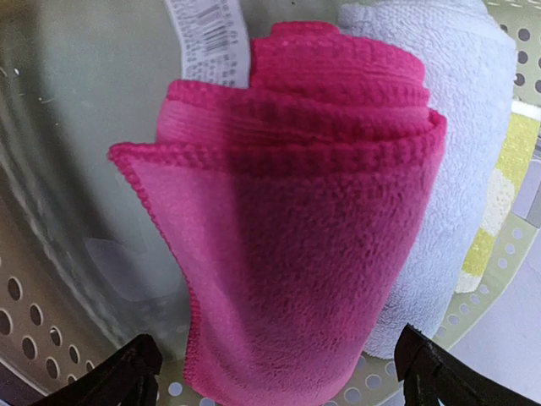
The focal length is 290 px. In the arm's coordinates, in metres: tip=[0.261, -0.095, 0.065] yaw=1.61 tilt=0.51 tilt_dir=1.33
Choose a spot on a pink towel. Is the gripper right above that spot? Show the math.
Pink towel: at (284, 188)
Spot straight below the gripper: (279, 354)
Gap right in the picture ≈ 0.002 m
Gap up in the picture ≈ 0.067 m
Picture right, in the arm's axes = (cos(yaw), sin(yaw)) = (cos(1.61), sin(1.61)) = (-0.039, 0.999)
Picture up, in the arm's axes = (-sin(yaw), cos(yaw)) = (-0.999, -0.039)
Move = gap right × picture right + gap up × picture up = 0.002 × (-0.039, 0.999) + 0.067 × (-0.999, -0.039) = (-0.067, -0.001) m
Target = tip + move = (0.261, -0.095) + (-0.067, -0.001) = (0.194, -0.096) m
Length of the move = √((-0.067)² + (-0.001)²) = 0.067 m
Lined up (within 0.02 m)? 0.067 ≥ 0.02, so no
